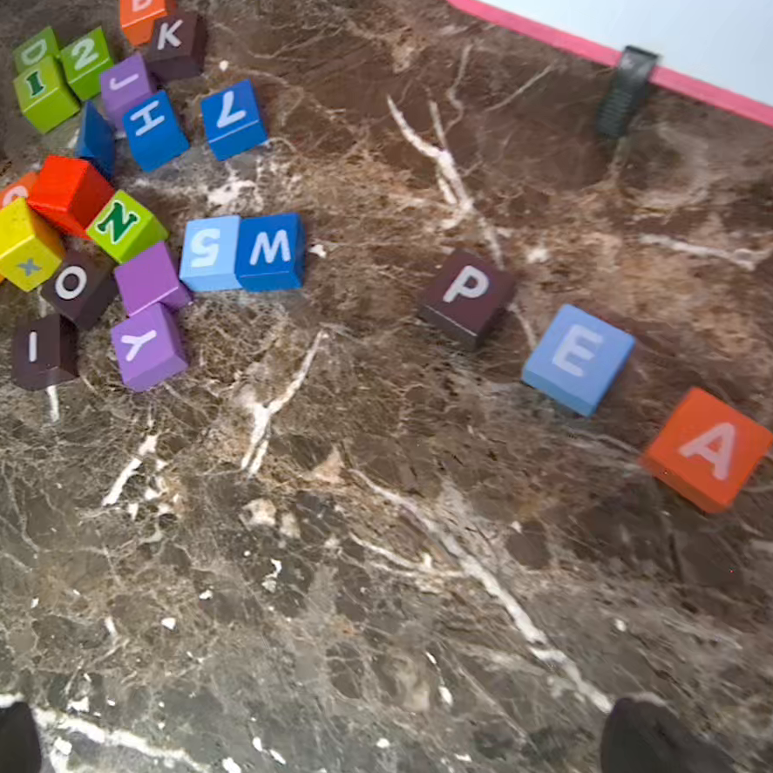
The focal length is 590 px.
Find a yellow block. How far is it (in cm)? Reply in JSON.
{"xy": [23, 244], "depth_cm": 30.6}
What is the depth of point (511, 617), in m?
0.22
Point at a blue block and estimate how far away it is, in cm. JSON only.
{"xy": [575, 363], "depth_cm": 22.6}
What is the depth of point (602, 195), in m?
0.26
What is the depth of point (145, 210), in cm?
30.2
